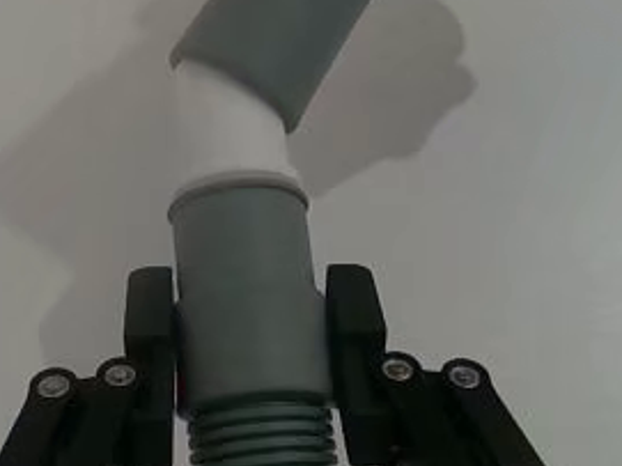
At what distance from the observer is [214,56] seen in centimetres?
15.9

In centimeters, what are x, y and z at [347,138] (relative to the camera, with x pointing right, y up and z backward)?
(1.0, 2.6, -25.3)

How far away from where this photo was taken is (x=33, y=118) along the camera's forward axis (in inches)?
9.57

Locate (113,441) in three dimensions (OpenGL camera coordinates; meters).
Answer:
(-0.029, -0.030, -0.129)

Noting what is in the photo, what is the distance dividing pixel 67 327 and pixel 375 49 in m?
0.122

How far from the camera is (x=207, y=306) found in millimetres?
146

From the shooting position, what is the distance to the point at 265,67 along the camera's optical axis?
15.9cm

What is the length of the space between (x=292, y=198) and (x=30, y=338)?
3.58 inches

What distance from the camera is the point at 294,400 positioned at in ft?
0.471

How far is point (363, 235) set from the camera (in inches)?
9.40

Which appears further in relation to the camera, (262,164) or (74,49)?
(74,49)

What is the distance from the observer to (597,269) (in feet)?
0.796

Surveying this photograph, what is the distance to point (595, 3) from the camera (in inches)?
11.35

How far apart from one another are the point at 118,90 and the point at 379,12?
0.275 ft

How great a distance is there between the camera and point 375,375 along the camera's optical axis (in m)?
0.147

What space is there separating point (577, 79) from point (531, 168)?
0.122 ft

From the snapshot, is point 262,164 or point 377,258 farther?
point 377,258

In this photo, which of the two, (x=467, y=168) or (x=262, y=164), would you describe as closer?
(x=262, y=164)

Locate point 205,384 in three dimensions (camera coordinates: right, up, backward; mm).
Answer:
(-17, -24, -142)

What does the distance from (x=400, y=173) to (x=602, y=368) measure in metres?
0.071

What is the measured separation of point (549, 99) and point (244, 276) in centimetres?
15.1
